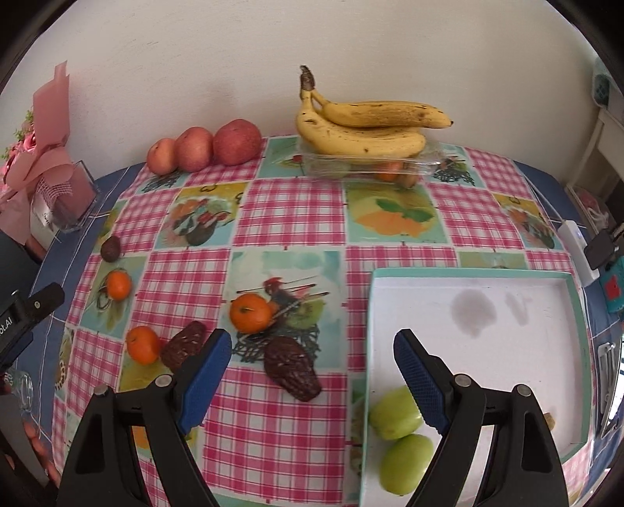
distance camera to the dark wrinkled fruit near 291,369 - 161 mm
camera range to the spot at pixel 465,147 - 350 mm
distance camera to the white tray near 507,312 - 187 mm
